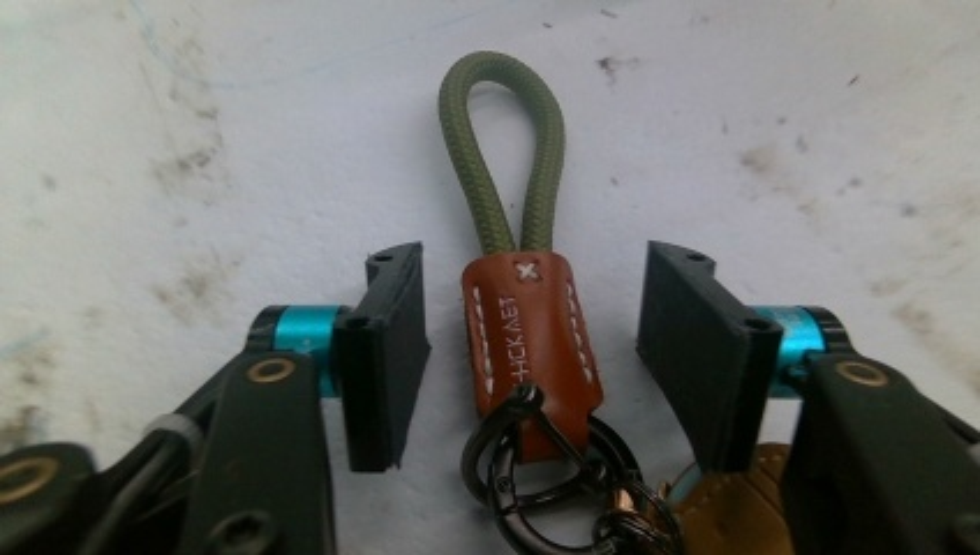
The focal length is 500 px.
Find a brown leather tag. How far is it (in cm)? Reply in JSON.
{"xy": [525, 322], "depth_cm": 9.7}
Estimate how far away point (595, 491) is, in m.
0.09
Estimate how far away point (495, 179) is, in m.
0.13
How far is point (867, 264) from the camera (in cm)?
12.0
